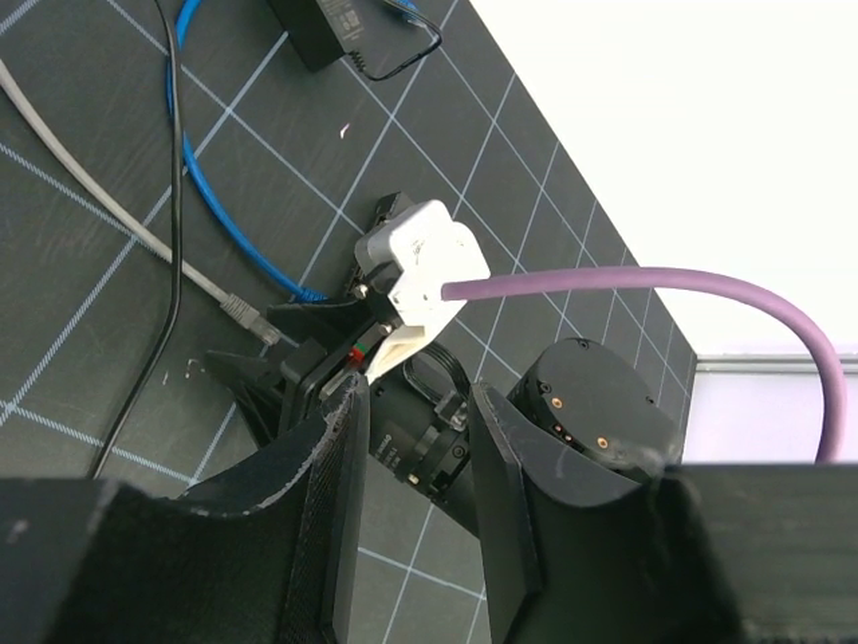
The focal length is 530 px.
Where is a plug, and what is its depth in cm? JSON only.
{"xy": [433, 248], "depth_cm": 21.2}
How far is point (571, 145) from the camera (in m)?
0.666
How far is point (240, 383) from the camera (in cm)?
29.9
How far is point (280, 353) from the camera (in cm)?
35.9
